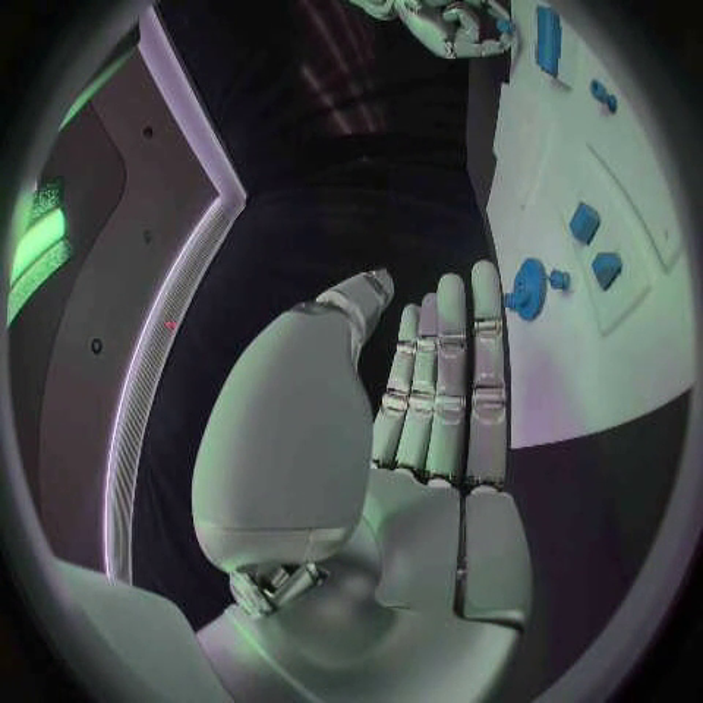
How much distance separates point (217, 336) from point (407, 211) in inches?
42.43

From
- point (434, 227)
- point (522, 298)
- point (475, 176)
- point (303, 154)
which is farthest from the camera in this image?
point (303, 154)

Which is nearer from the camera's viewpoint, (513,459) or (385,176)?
(513,459)

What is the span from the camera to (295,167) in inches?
43.27

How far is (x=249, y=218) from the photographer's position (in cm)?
117.0

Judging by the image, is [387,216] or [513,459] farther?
[387,216]

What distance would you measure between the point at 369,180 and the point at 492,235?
0.892 m

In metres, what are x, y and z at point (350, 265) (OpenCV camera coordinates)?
(-0.013, -0.286, 0.804)

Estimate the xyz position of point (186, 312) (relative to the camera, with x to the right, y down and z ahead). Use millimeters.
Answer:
(-1128, -205, 1051)

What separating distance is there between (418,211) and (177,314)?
1500 millimetres

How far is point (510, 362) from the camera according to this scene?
0.221 m

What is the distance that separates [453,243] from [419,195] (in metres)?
0.301

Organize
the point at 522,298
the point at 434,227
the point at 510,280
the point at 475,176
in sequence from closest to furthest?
the point at 522,298, the point at 510,280, the point at 475,176, the point at 434,227

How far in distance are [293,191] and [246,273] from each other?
558mm

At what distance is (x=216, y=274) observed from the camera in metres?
1.075

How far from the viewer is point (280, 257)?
93.7 centimetres

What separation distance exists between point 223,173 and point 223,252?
0.555m

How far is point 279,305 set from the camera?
83.8 centimetres

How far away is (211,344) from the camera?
2.926 feet

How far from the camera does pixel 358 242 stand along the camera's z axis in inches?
32.92

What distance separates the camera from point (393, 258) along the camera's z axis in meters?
0.766

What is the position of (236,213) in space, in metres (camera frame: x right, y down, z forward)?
(-0.911, -0.857, 1.244)

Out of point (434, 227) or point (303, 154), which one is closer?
point (434, 227)
